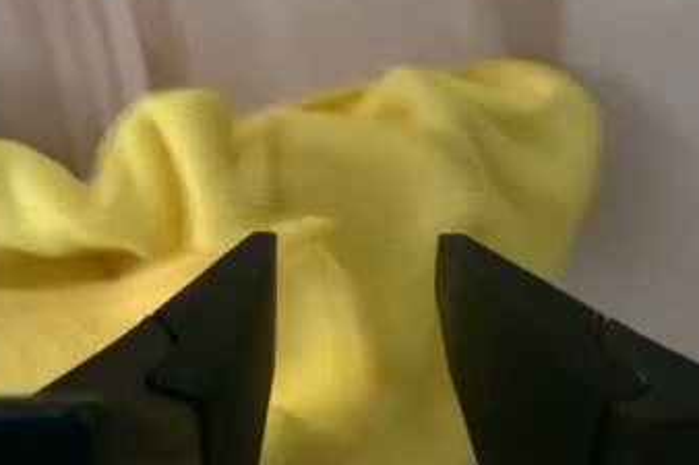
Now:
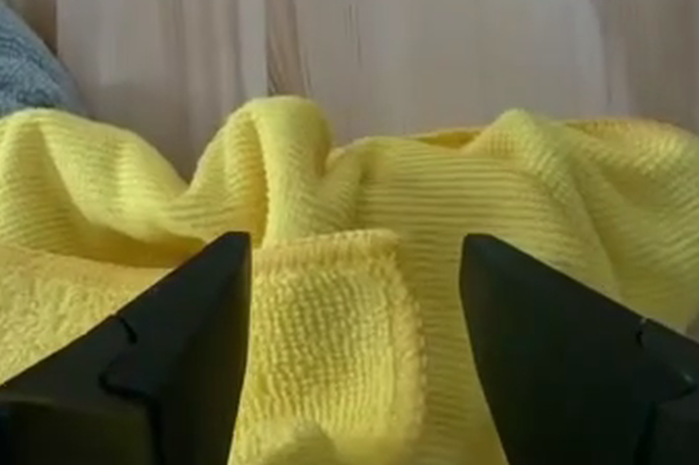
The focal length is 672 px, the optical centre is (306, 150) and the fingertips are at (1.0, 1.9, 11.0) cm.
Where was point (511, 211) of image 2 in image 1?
[422, 175]
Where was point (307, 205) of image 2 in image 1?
[228, 199]
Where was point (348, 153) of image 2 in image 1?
[253, 135]
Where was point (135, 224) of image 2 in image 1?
[46, 243]
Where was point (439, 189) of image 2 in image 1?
[351, 161]
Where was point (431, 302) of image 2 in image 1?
[361, 274]
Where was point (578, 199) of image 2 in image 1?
[475, 151]
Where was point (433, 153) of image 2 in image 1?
[337, 126]
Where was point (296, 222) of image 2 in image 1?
[221, 217]
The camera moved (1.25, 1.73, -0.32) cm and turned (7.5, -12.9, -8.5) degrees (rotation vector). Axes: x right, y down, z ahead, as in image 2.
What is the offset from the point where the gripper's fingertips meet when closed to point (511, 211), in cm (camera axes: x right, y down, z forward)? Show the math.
Match in image 1: (422, 175)
Lens distortion: small
Corrected for the turn = (422, 175) rotated by (-7.5, 12.9, 8.5) degrees = (577, 299)
Parallax in y = 299 - 211 = 88 px
Pixels from centre = 299 - 150 = 149 px
Depth = (focal length * move down - pixels from centre * move ahead) / parallax = (672 * 1.73 - 149 * (-0.32)) / 88 = (1162.56 - (-47.68)) / 88 = 1210.24 / 88 = 13.8 cm
Right of the camera = (x - centre x) * depth / focal length = (511 - 306) * 13.8 / 672 = 4.2 cm
Down from the camera = (y - centre y) * depth / focal length = (211 - 150) * 13.8 / 672 = 1.3 cm
From the fingertips = (right, down, depth) - fingertips = (4.2, 1.3, 13.8) - (1.0, 1.9, 11.0) = (3.2, -0.6, 2.8) cm
Between the fingers? no
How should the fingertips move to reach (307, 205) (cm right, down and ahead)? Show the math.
Match in image 1: (228, 199)
Lens distortion: small
Corrected for the turn = (228, 199) rotated by (-7.5, 12.9, 8.5) degrees = (366, 288)
Parallax in y = 288 - 205 = 83 px
Pixels from centre = 288 - 150 = 138 px
Depth = (focal length * move down - pixels from centre * move ahead) / parallax = (672 * 1.73 - 138 * (-0.32)) / 83 = (1162.56 - (-44.16)) / 83 = 1206.72 / 83 = 14.5 cm
Right of the camera = (x - centre x) * depth / focal length = (307 - 306) * 14.5 / 672 = 0.0 cm
Down from the camera = (y - centre y) * depth / focal length = (205 - 150) * 14.5 / 672 = 1.2 cm
From the fingertips = (right, down, depth) - fingertips = (0.0, 1.2, 14.5) - (1.0, 1.9, 11.0) = (-1.0, -0.7, 3.5) cm
Between the fingers? no
